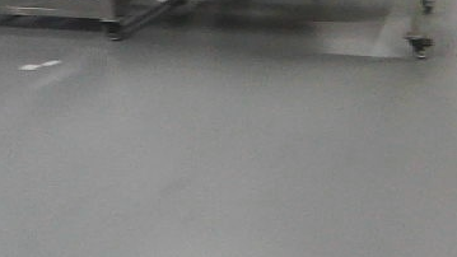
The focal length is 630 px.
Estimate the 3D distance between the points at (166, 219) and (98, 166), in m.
0.39
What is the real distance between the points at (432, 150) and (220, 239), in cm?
72.8
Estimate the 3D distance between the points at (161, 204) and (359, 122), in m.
0.75
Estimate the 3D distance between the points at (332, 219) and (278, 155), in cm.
36.5
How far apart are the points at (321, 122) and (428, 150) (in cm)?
41.4
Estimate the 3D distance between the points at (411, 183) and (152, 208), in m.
0.75
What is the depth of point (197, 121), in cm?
221.4
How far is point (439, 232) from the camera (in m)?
1.58
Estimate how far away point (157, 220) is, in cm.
169.0
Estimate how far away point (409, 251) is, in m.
1.52
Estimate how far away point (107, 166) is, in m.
1.93
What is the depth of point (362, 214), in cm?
167.2
